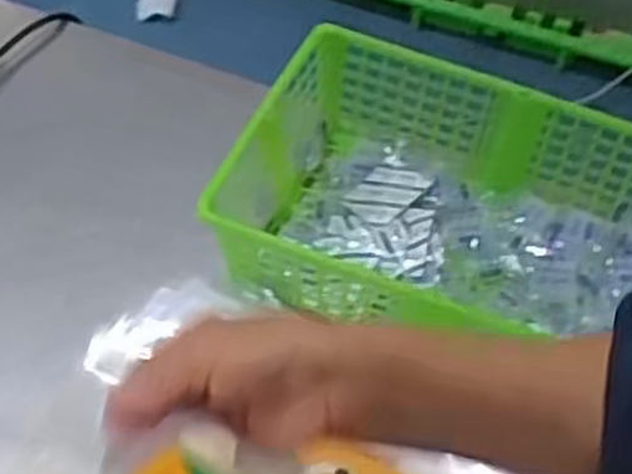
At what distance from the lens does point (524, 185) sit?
0.781 metres

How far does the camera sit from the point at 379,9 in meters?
2.034

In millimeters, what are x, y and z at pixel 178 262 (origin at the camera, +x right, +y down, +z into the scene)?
(-113, 21, 800)

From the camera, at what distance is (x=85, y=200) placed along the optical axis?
804mm

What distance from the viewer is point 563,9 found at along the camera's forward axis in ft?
6.797

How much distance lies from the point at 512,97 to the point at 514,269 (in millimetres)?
131

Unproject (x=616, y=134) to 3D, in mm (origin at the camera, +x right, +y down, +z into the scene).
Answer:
(225, -77, 727)

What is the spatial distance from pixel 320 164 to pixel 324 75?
0.079 m

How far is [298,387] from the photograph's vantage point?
17.07 inches

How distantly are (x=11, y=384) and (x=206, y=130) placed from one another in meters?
0.284

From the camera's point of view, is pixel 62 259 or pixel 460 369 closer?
pixel 460 369

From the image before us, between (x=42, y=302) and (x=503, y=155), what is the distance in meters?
0.378

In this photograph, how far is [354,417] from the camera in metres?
0.439

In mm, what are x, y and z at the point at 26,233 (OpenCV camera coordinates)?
(-230, -2, 774)

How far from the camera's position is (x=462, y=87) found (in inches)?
29.66

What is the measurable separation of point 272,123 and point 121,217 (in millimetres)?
168

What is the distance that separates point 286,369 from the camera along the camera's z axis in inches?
17.03

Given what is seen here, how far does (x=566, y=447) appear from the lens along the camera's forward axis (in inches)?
17.76

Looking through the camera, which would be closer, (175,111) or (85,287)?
(85,287)

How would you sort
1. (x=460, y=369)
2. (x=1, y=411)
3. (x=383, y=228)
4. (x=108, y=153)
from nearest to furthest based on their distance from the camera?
1. (x=460, y=369)
2. (x=1, y=411)
3. (x=383, y=228)
4. (x=108, y=153)

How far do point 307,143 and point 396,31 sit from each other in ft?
4.303

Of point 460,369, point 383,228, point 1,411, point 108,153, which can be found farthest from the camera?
point 108,153

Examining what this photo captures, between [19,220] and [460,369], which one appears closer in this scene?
[460,369]
